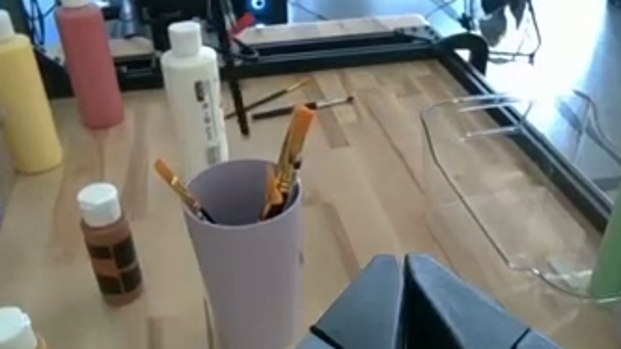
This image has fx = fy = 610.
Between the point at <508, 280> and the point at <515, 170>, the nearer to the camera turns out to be the point at <508, 280>.
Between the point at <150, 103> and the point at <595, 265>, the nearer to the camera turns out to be the point at <595, 265>.
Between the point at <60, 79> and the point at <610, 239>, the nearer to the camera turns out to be the point at <610, 239>.
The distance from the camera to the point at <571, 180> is 23.2 inches.
